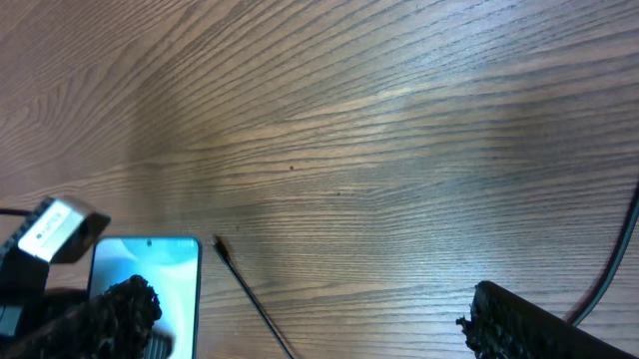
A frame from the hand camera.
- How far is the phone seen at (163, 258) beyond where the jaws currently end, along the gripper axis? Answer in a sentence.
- The phone seen at (163, 258) lies ahead of the gripper tips, along the gripper axis, by 0.120 m.
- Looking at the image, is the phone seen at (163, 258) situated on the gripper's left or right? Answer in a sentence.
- Measured against the claw, the phone seen at (163, 258) lies left.
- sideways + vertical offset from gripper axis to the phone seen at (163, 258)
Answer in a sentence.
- To line the gripper up with the phone seen at (163, 258) in its own frame, it should move 0.114 m left and 0.083 m down.
